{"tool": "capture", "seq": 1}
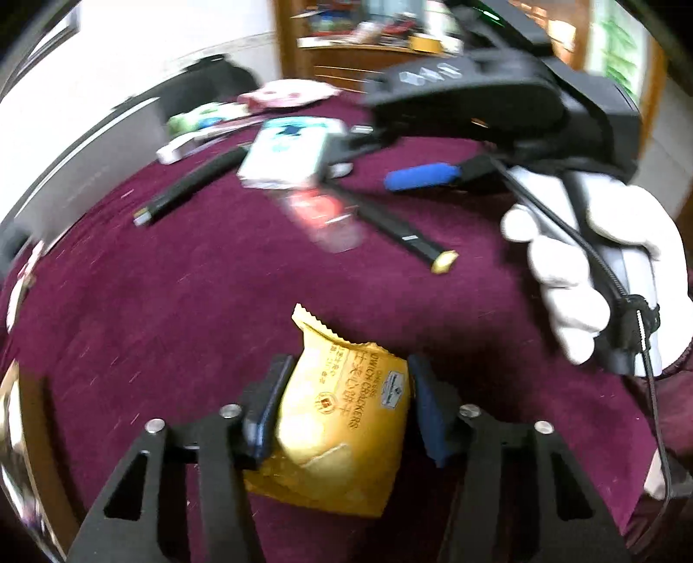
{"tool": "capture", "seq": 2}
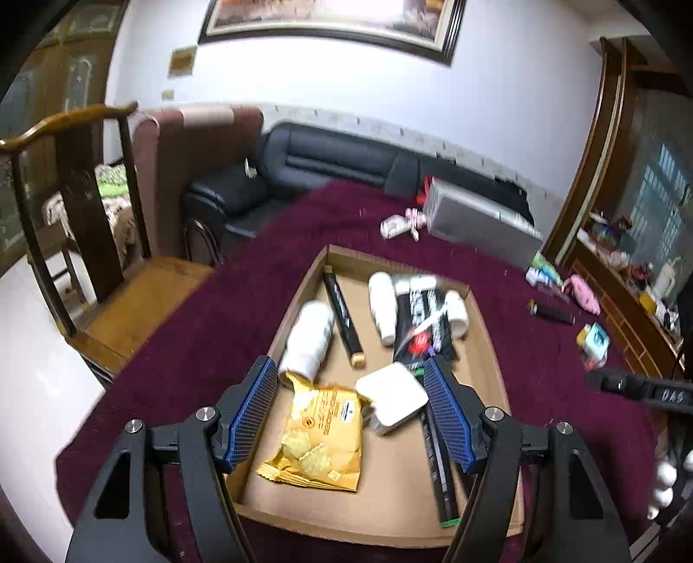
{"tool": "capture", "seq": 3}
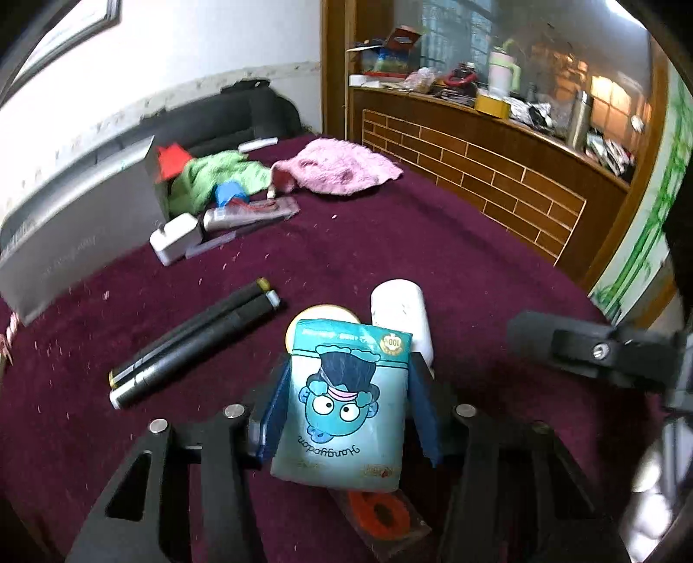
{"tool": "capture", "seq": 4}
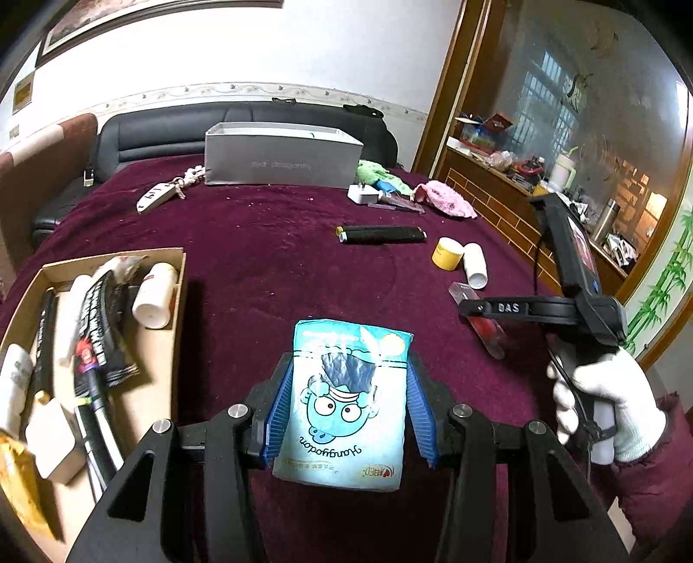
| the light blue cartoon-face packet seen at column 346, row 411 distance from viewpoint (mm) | 97 |
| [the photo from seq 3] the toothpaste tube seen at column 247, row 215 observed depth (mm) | 255 |
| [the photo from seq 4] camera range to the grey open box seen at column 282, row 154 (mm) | 406 |
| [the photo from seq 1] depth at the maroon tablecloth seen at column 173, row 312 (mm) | 151 |
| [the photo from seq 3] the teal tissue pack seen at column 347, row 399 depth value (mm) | 98 |
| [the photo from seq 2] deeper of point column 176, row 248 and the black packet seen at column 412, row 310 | point column 176, row 248 |
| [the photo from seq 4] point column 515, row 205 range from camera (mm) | 896 |
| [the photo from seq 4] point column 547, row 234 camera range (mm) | 163 |
